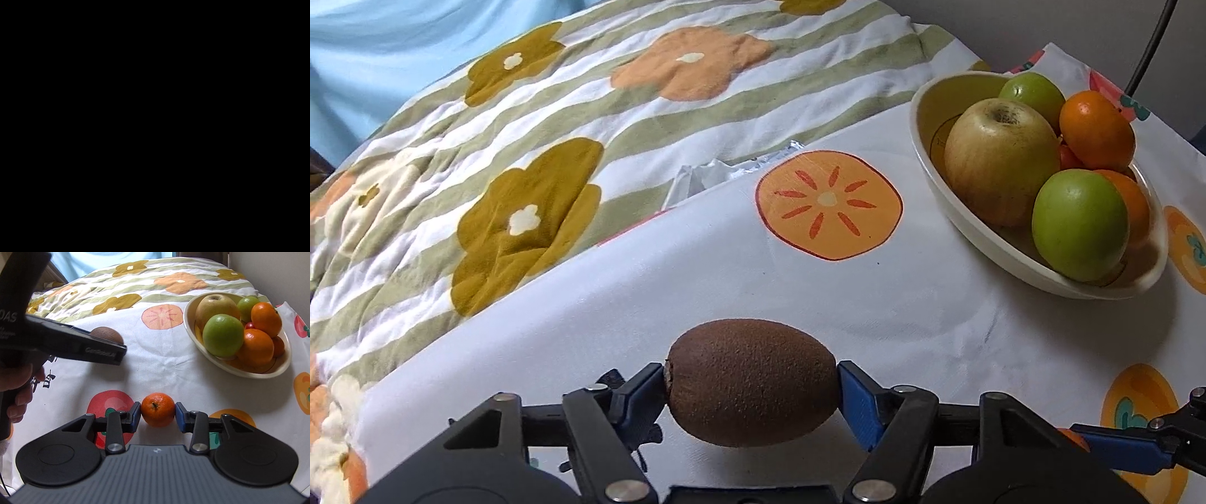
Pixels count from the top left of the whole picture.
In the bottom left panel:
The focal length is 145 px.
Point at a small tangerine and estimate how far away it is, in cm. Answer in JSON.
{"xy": [158, 408], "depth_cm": 12.1}
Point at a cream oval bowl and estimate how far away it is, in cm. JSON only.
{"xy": [252, 374], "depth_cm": 14.7}
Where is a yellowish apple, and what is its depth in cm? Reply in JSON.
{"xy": [215, 306], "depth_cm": 17.4}
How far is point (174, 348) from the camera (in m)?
0.221
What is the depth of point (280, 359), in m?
0.171
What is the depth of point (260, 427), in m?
0.144
